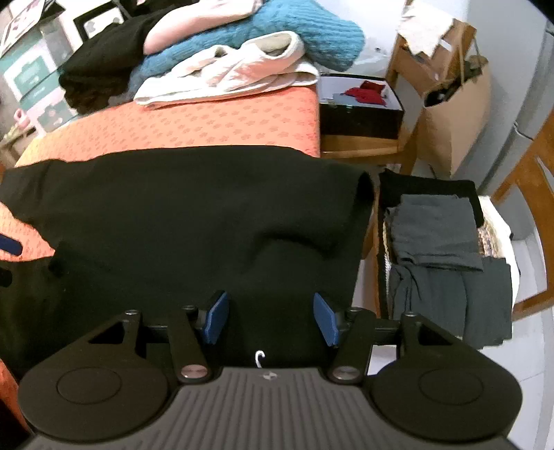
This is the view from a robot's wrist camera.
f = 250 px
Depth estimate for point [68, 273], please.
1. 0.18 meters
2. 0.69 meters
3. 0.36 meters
1
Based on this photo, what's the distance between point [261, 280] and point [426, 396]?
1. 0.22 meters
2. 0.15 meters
2
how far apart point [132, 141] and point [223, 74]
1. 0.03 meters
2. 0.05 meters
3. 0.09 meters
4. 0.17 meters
4
